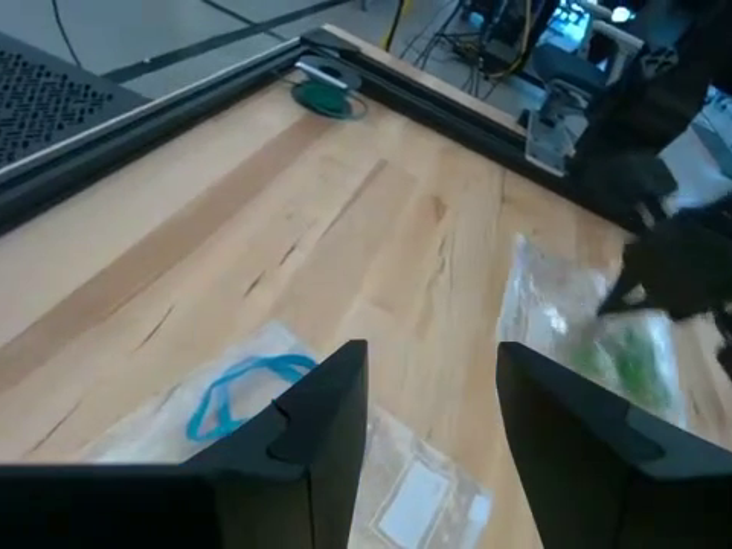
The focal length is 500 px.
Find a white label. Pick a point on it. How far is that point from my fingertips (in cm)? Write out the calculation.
Where the fingertips would meet: at (435, 365), depth ≈ 11.0 cm
White label: at (410, 513), depth ≈ 23.9 cm
Forward = object depth - fingertip depth = 23.9 - 11.0 = 12.9 cm
Right of the fingertips ≈ 0.0 cm
Down from the fingertips ≈ 9.4 cm
Straight-line distance = sqrt(forward^2 + right^2 + down^2) = sqrt(12.9^2 + 0.0^2 + 9.4^2) = 16.0 cm
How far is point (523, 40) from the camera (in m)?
3.17
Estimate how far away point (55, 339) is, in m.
0.23
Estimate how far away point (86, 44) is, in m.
1.79
